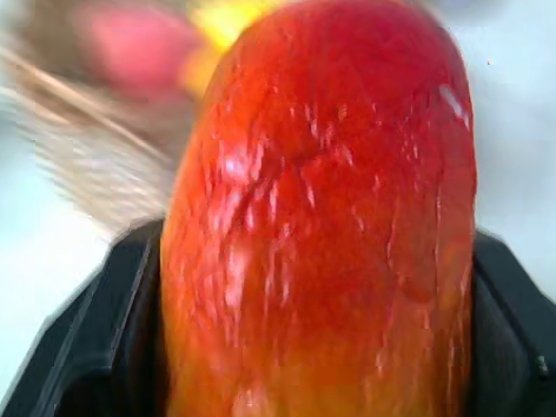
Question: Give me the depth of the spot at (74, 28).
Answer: 24.1 cm

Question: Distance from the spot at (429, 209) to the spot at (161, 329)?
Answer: 4.0 cm

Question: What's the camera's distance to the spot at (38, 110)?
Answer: 16.7 cm

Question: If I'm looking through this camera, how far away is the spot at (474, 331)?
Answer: 6.7 cm

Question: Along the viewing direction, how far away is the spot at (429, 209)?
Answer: 6.3 cm

